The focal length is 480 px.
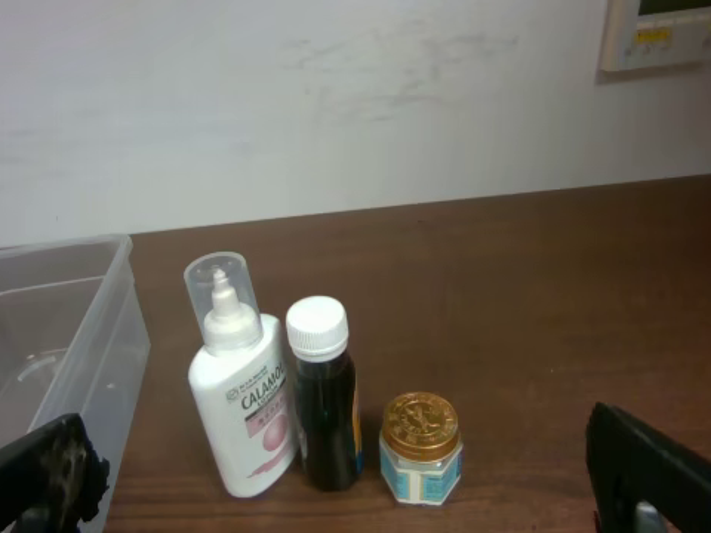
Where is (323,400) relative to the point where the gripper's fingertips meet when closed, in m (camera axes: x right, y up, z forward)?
(-0.009, -0.032, 0.145)

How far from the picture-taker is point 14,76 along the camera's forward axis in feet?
1.695

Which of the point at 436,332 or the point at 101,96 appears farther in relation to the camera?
the point at 101,96

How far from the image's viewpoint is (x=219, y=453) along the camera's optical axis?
25.1 cm

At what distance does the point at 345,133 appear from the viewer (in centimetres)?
58.3

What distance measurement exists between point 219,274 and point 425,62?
0.428m

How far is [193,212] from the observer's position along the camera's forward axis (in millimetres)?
614

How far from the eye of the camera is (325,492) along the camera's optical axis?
0.274 meters

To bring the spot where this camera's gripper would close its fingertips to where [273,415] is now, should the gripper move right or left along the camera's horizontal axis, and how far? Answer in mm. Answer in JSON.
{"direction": "left", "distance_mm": 37}

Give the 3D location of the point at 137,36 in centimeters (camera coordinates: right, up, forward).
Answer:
(-24.2, 25.5, 51.0)

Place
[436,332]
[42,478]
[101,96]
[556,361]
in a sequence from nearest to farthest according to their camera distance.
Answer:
[42,478] → [556,361] → [436,332] → [101,96]

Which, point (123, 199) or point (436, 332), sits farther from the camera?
point (123, 199)

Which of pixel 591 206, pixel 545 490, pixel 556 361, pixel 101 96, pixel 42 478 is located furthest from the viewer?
pixel 591 206

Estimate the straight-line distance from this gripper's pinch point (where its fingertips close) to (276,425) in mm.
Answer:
179

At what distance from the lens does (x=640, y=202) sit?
587 mm

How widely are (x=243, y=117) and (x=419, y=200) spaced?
24.5 cm

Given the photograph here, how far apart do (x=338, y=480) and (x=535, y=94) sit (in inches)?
19.66

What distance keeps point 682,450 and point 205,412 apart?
0.206 m

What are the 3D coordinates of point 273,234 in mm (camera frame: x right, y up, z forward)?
(-101, 39, 581)

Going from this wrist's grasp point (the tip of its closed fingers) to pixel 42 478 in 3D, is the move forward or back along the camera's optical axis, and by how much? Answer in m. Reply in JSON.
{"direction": "back", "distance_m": 0.025}

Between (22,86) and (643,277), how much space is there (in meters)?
0.681

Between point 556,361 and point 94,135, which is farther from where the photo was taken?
point 94,135

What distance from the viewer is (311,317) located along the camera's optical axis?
23.3cm

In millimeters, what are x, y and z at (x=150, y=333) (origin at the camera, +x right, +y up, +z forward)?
(-184, -60, 417)

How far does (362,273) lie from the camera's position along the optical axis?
0.487m

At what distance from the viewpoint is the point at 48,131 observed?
0.548 m

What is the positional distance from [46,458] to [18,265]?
0.361m
